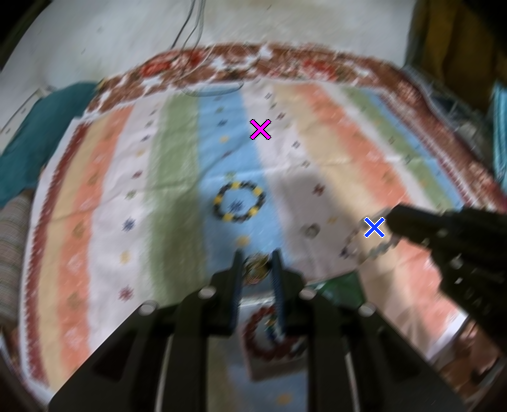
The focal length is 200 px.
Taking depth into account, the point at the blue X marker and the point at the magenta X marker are 30.7 cm apart.
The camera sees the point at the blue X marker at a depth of 29.0 cm.
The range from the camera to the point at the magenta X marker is 40.6 cm.
